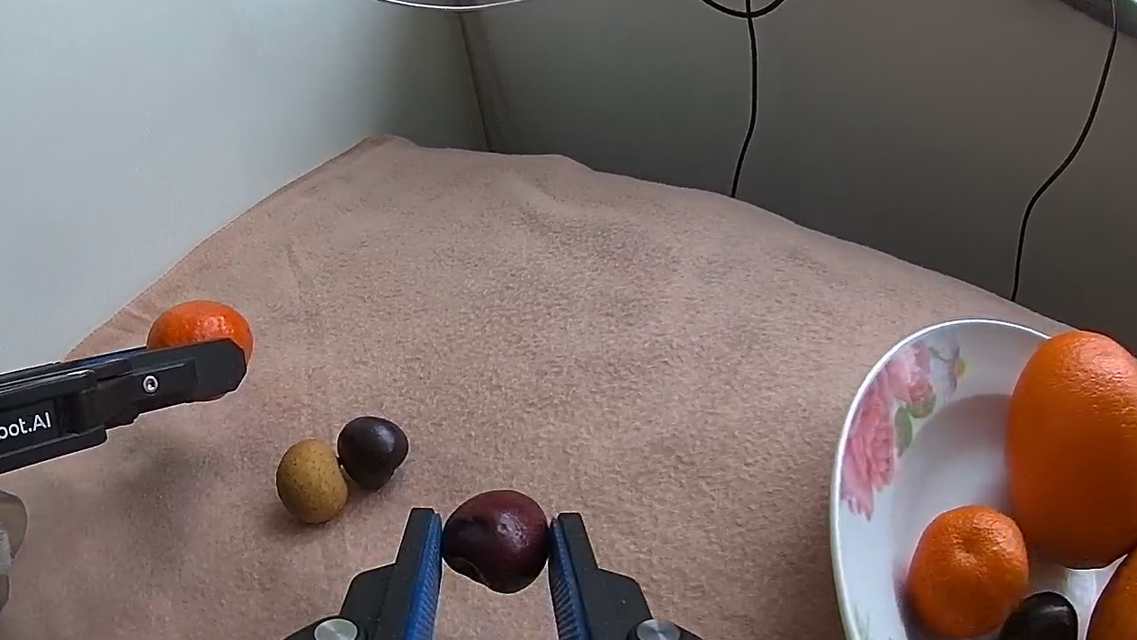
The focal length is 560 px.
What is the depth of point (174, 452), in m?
0.22
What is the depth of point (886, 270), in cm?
21.4
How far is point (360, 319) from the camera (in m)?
0.26
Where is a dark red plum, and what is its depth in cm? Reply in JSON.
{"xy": [496, 540], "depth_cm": 11.1}
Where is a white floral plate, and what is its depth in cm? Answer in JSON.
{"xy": [890, 450], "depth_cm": 13.4}
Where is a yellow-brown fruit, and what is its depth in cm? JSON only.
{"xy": [312, 482], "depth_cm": 17.5}
